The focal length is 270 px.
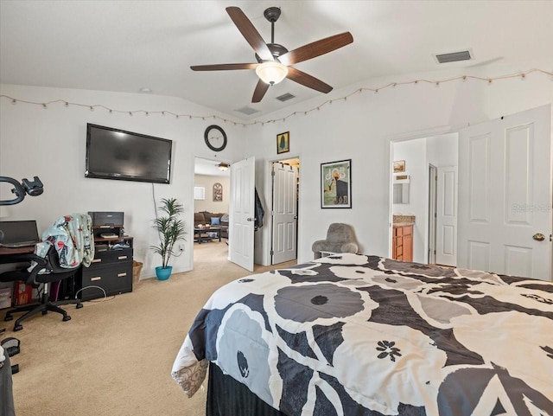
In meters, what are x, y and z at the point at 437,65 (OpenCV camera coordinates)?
(1.82, -1.61, 3.07)

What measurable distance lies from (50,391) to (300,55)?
289 cm

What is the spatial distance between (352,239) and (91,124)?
153 inches

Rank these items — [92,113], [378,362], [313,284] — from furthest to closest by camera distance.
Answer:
[92,113] > [313,284] > [378,362]

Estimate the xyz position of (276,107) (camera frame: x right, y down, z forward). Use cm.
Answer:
(1, -178, 481)

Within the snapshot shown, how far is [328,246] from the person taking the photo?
12.8 ft

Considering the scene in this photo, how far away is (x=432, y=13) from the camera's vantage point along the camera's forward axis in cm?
222

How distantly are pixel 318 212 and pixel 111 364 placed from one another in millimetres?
3229

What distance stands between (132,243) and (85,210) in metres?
0.74

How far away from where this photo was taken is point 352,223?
396 centimetres

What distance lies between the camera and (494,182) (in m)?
2.68

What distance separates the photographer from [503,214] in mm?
2613

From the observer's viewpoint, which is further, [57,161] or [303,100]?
[303,100]

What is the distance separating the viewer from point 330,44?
2.04 m

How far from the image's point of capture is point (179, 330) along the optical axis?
8.20ft

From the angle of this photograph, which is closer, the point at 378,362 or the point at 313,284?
the point at 378,362

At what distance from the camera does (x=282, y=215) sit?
533 cm

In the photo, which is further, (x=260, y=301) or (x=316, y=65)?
(x=316, y=65)

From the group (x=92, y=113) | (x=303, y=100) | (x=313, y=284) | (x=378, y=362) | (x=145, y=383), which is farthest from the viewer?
(x=303, y=100)

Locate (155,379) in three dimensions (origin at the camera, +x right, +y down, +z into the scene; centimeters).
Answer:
(-81, 115, 182)

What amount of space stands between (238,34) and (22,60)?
2229 mm

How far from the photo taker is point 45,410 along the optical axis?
1.54 metres

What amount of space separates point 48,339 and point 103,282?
1.07m
